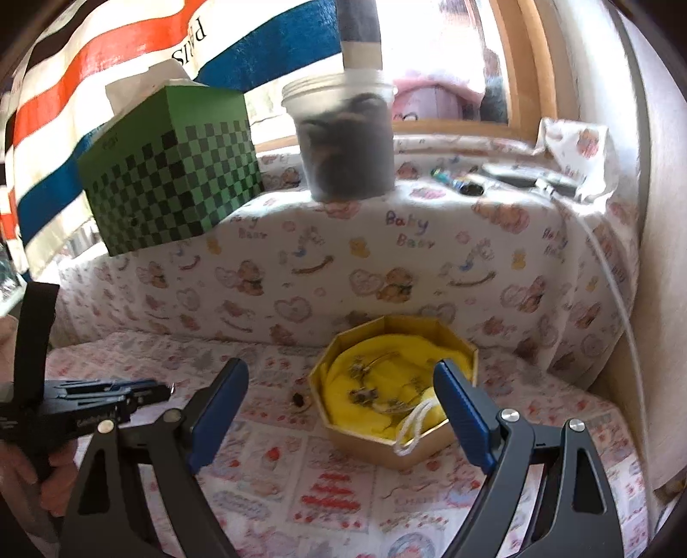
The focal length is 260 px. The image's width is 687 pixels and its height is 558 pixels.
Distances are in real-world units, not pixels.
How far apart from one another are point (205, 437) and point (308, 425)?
0.455 feet

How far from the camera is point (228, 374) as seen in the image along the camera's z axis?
3.67 inches

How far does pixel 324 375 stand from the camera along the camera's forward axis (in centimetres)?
19.9

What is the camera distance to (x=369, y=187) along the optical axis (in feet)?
0.64

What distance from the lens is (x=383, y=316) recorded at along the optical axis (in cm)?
23.3

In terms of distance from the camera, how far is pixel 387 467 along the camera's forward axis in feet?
0.49

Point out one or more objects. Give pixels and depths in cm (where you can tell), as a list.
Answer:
- octagonal cardboard box (429, 449): 13.9 cm
- white cable (599, 250)
- green checkered tissue box (172, 189): 16.8 cm

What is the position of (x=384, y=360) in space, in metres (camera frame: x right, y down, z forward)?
(0.037, 0.060, 0.216)

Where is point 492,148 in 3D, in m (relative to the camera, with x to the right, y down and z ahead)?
(0.168, -0.157, 0.227)

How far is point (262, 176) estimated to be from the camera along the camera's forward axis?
0.29 meters

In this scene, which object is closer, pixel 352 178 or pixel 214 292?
pixel 352 178

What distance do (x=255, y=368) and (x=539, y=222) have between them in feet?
0.95

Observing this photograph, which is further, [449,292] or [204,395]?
[449,292]

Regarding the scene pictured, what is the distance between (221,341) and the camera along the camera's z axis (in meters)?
0.29

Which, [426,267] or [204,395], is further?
[426,267]

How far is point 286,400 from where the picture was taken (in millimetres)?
214

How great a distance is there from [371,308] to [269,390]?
0.12m

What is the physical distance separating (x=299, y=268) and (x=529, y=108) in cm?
35.6
